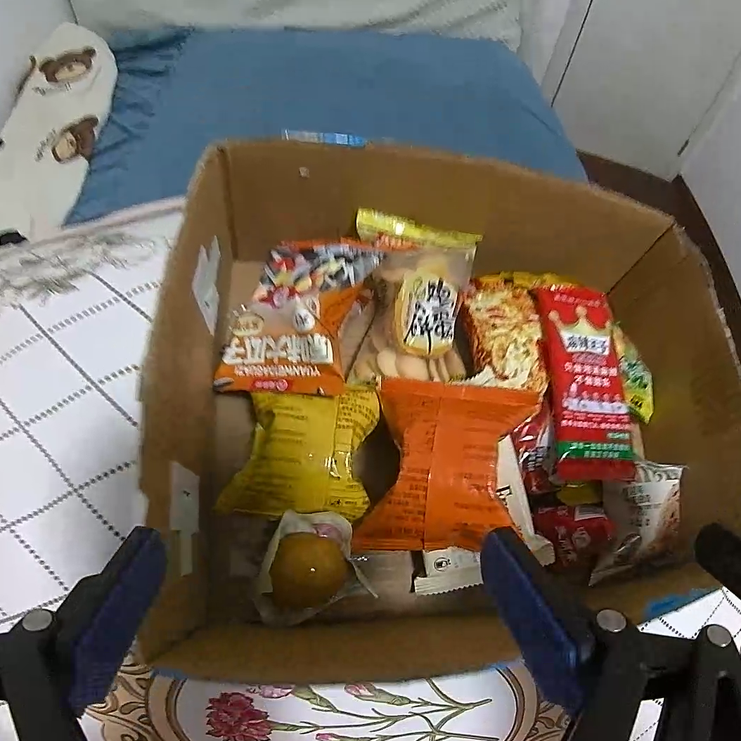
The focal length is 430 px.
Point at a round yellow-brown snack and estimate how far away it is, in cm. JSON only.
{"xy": [308, 571], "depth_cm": 20.1}
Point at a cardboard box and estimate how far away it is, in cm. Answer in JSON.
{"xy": [256, 196], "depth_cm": 23.4}
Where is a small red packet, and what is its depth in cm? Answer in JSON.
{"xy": [593, 447], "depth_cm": 21.0}
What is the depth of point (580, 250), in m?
0.260
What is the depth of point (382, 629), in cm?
19.2
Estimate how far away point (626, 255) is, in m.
0.258
